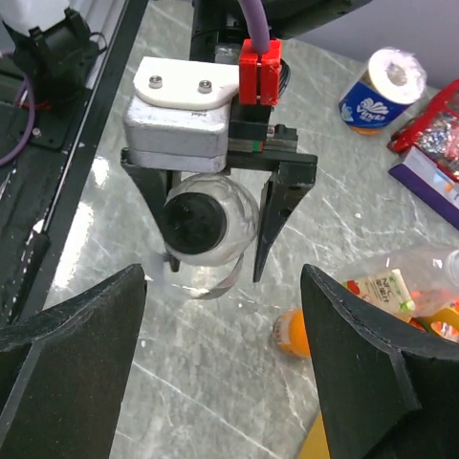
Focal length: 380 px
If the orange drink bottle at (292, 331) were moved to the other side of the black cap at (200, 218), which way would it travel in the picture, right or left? Left
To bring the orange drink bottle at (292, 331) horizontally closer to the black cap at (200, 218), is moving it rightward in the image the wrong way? Yes
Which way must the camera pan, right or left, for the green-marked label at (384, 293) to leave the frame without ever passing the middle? Left
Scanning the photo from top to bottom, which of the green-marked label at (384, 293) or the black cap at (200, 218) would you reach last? The green-marked label
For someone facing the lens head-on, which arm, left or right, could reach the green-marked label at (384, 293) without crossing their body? Left
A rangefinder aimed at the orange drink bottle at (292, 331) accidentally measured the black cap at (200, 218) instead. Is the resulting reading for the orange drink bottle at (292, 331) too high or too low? Too low
